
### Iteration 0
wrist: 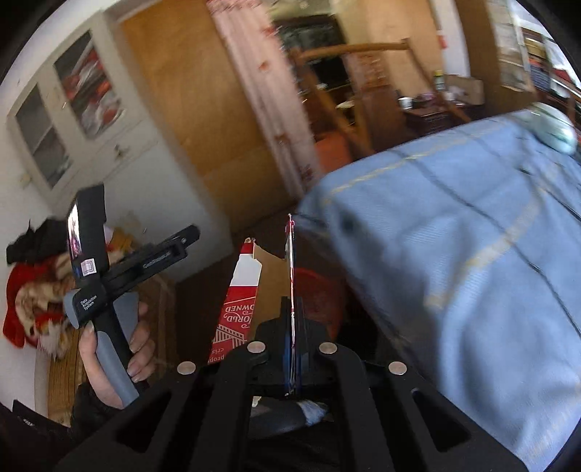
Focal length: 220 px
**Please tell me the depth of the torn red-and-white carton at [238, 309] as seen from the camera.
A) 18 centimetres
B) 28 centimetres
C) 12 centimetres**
C


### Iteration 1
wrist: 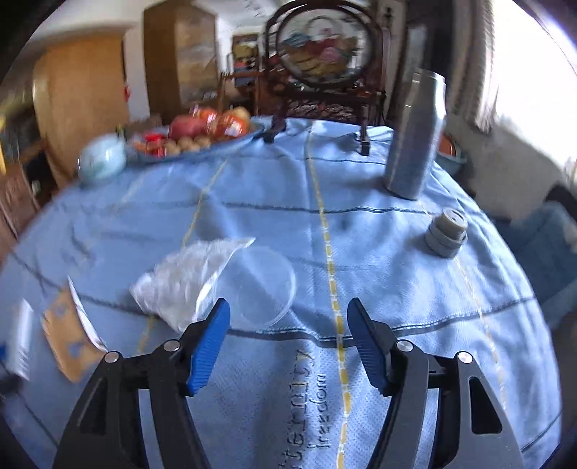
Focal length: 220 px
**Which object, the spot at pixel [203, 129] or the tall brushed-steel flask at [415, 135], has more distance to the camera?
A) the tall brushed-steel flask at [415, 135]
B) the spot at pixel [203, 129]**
B

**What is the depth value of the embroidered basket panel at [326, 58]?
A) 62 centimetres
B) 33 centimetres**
B

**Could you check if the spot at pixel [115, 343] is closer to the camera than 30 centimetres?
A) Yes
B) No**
A

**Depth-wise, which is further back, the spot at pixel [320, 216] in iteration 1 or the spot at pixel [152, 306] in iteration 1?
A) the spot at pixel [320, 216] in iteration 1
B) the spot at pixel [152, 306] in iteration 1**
A


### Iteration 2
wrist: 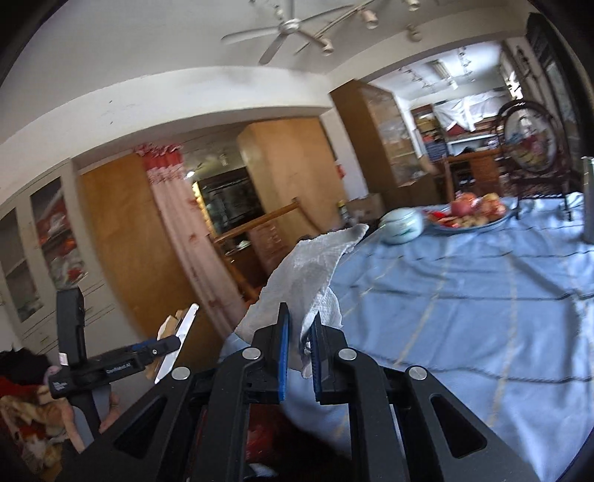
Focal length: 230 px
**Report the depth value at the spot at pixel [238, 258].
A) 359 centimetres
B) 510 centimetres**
A

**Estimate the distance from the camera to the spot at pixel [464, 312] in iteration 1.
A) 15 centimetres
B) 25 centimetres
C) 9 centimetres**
A

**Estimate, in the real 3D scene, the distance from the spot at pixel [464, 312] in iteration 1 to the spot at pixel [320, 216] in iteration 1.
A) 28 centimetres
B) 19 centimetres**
B

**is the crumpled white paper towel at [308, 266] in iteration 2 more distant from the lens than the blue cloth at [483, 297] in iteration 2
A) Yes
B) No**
B

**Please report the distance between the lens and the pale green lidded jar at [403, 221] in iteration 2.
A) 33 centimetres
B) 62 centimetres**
B

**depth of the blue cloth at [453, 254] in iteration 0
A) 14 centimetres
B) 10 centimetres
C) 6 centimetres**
A

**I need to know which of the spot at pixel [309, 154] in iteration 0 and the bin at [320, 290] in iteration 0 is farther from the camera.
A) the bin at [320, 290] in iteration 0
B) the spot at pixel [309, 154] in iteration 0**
B

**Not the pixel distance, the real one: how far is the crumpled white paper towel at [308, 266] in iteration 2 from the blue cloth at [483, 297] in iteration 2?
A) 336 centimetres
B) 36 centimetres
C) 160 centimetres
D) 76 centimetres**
B

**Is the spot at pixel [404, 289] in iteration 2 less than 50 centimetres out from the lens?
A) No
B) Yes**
B

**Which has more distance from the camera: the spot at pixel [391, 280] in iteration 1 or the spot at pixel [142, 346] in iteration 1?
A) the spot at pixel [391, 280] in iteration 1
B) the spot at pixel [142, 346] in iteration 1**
A

